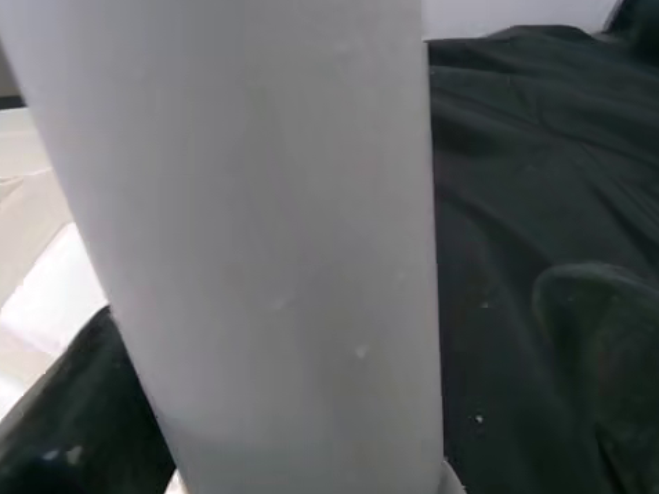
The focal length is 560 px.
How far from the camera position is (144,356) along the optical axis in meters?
0.061

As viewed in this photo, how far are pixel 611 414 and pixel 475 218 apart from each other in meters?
0.157

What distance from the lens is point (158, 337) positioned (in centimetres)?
5.7

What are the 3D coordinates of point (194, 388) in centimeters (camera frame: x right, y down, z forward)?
(-1.4, 1.5, 5.8)

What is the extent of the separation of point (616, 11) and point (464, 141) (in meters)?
0.230

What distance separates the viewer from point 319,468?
2.35 inches

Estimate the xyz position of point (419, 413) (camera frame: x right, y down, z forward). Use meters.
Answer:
(0.010, 0.019, 0.064)

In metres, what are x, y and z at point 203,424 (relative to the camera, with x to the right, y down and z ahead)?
(-0.014, 0.019, 0.061)

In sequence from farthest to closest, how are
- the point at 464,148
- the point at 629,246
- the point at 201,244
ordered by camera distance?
the point at 464,148, the point at 629,246, the point at 201,244

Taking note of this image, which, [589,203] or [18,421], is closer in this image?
[18,421]

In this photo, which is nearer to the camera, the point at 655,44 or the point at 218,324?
the point at 218,324

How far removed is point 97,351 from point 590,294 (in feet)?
0.222

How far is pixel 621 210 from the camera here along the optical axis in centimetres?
22.0

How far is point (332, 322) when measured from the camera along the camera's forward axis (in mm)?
53

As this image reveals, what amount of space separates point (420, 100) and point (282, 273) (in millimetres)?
21

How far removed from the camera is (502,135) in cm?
29.2

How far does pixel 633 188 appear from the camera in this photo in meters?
0.233

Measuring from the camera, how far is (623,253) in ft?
0.645

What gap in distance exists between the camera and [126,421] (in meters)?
0.063

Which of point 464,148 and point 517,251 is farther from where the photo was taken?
point 464,148

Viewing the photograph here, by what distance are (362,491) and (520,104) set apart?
0.303 metres

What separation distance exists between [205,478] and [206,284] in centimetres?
2.9

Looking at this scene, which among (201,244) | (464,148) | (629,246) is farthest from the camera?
(464,148)
